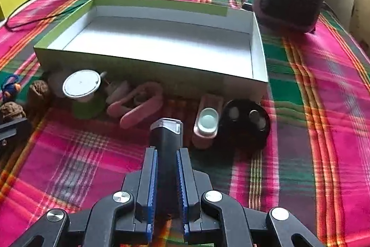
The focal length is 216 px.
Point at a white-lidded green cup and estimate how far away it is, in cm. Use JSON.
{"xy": [83, 90], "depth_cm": 16.5}
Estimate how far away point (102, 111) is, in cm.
18.9
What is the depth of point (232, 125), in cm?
15.7
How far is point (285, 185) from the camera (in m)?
0.138
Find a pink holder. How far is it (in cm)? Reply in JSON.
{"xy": [206, 123], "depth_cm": 15.5}
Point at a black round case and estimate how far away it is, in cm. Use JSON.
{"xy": [245, 121], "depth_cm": 15.9}
